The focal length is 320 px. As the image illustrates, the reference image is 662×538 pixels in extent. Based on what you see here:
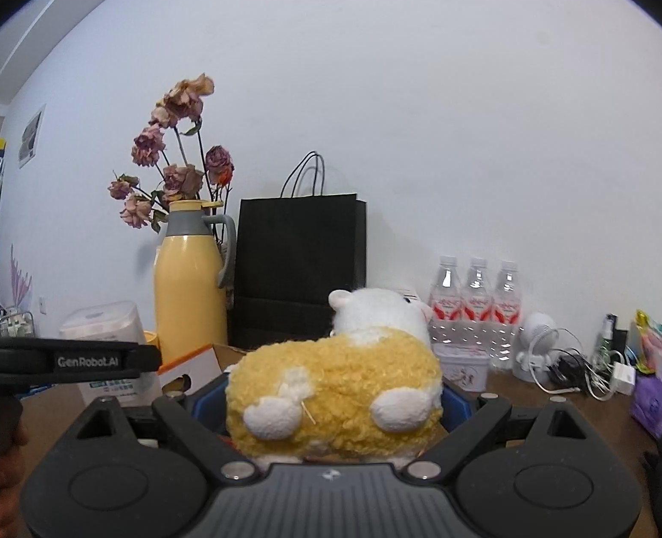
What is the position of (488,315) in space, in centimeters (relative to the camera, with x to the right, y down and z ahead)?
(30.1, 8.4, 54.9)

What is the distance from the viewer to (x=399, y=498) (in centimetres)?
4.3

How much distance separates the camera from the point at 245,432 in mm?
87

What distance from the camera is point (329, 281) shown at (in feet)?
1.864

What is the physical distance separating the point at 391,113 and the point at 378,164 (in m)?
0.127

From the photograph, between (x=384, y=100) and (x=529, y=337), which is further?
(x=384, y=100)

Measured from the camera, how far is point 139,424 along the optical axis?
0.236 ft

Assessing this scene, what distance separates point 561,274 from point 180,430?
715 millimetres

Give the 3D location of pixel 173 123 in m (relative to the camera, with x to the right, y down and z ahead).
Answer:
(-0.331, -0.317, 0.564)

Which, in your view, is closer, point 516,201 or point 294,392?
point 294,392

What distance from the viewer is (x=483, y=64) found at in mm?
558

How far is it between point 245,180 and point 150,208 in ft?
0.784

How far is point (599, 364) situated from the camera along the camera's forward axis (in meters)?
0.453

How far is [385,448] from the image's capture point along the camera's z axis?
0.085m

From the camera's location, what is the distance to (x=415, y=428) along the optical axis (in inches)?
3.37

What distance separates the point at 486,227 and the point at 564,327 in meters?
0.284

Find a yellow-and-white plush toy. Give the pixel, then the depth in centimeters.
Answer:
(336, 387), 8.9 centimeters

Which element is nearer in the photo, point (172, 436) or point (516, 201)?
point (172, 436)
